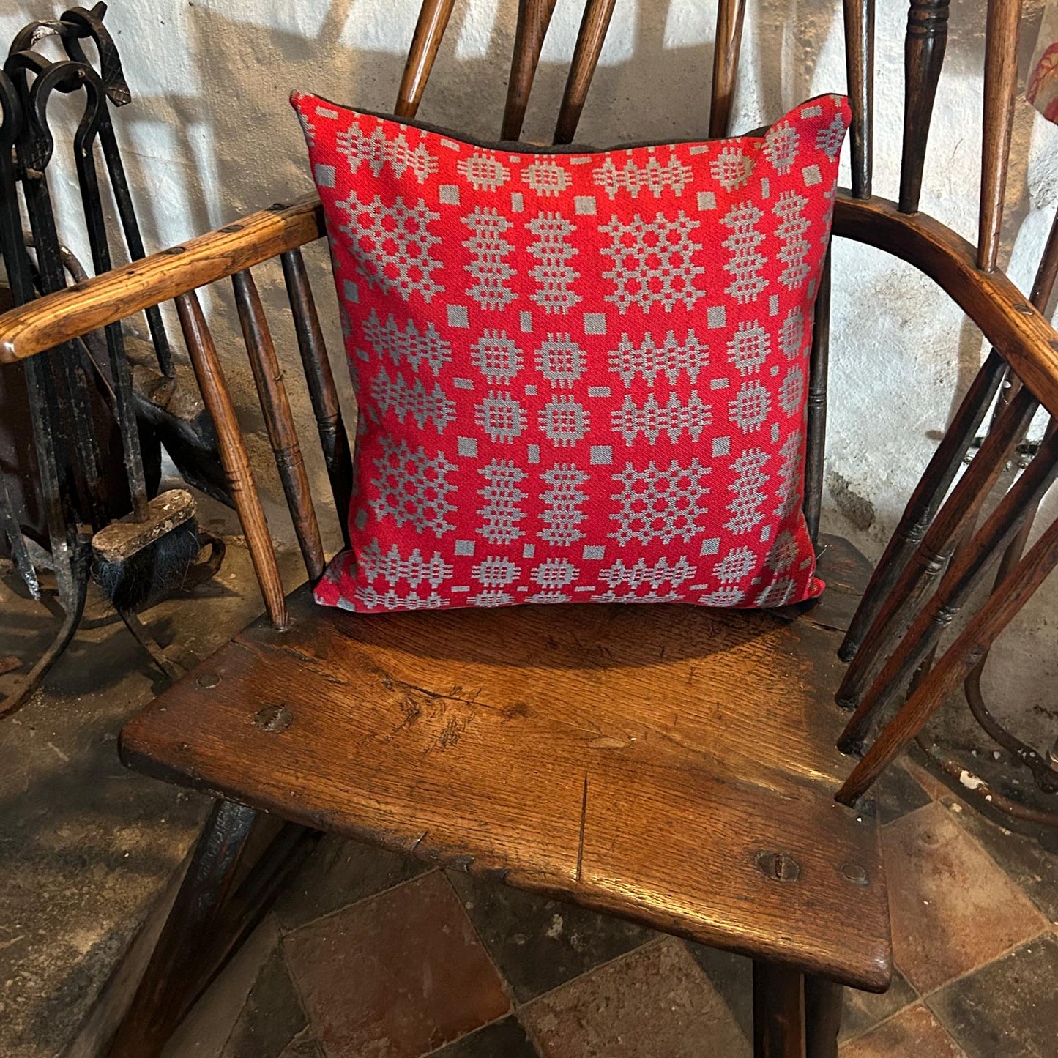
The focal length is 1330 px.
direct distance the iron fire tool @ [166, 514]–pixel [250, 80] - 43.6 centimeters
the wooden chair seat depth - 97.3 centimeters
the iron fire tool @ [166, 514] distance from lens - 136.1 centimeters
